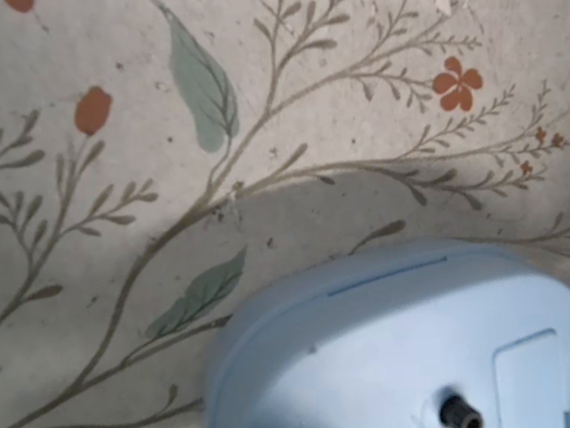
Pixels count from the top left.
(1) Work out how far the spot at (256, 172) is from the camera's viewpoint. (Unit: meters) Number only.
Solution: 0.126
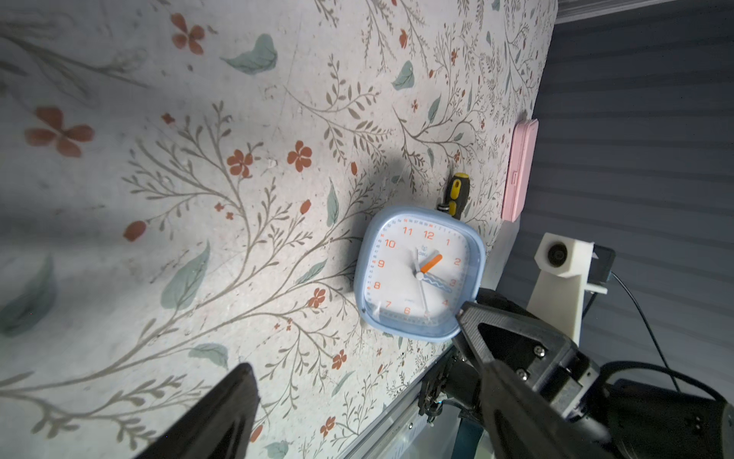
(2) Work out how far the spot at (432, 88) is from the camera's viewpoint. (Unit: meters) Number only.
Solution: 0.246
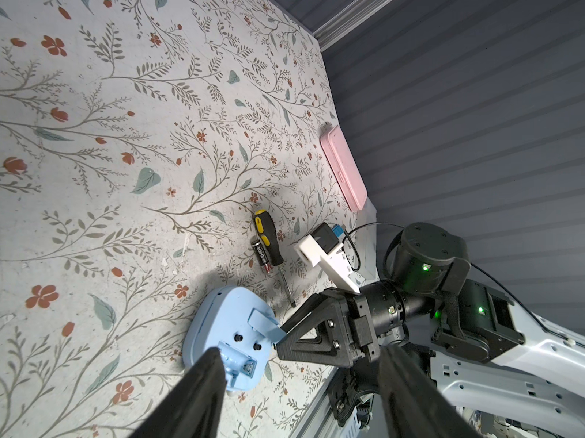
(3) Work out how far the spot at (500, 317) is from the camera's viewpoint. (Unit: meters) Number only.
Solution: 0.260
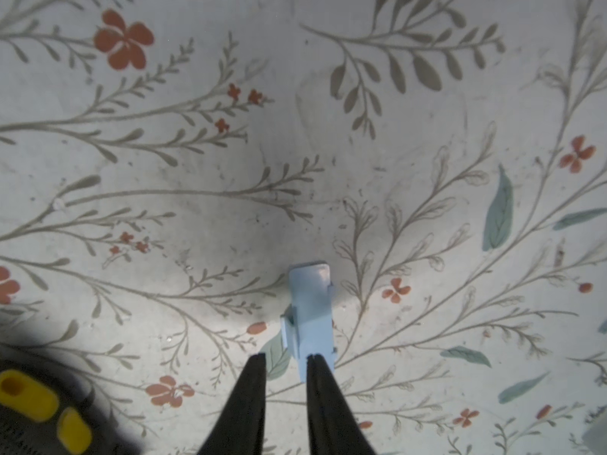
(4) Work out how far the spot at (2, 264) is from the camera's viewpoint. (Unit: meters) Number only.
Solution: 0.083
